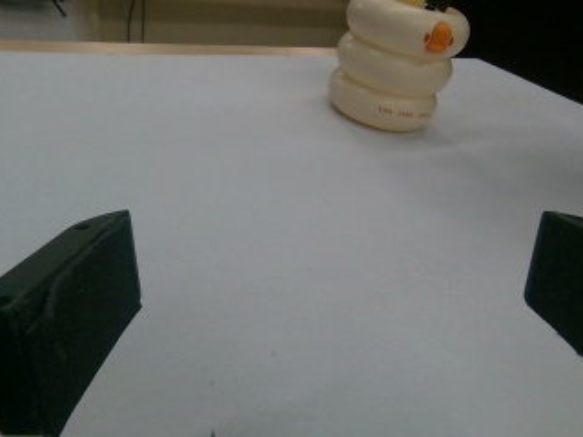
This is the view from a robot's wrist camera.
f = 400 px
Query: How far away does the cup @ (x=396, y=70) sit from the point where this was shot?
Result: Maybe 12.3 in.
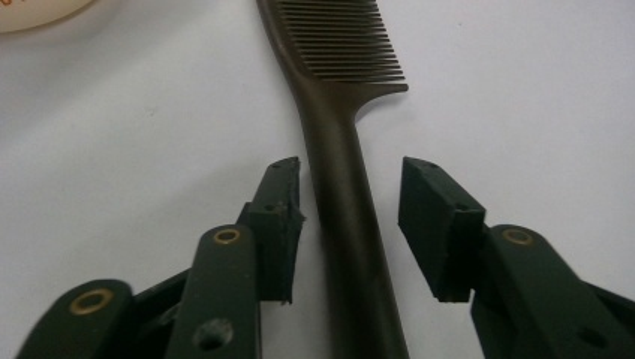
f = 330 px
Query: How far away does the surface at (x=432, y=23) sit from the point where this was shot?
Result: Maybe 5.7 in.
